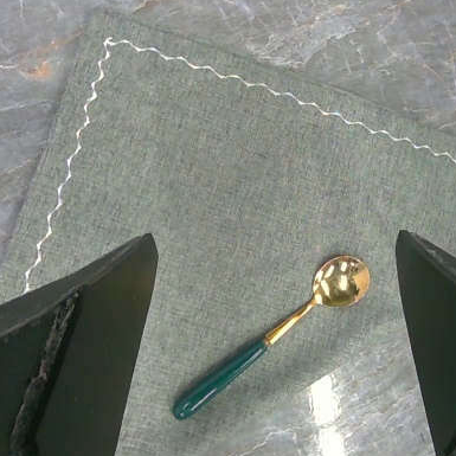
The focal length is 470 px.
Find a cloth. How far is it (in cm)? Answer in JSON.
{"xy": [258, 173], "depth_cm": 38.3}
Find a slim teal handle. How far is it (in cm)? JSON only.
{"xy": [206, 390], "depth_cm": 34.8}
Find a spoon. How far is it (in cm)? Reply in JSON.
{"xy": [340, 281], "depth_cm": 38.5}
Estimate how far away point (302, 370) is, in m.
0.377
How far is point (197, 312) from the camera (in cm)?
36.2
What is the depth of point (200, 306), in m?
0.363
